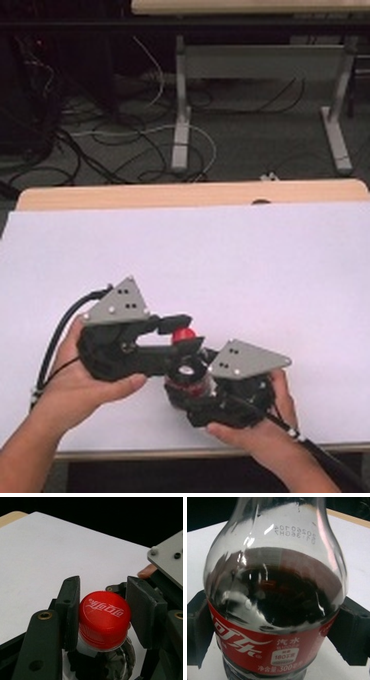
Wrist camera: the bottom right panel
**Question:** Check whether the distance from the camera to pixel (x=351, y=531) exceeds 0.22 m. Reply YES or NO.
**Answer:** YES

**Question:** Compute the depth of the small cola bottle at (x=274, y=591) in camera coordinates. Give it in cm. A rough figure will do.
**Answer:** It's about 6 cm away.

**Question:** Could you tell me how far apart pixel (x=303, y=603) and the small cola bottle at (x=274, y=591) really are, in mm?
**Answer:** Somewhere around 12 mm.

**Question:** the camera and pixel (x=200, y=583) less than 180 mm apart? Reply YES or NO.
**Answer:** NO

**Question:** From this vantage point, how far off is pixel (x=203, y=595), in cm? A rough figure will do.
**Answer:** About 8 cm.

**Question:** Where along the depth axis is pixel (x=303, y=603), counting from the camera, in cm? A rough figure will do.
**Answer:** Depth: 7 cm.

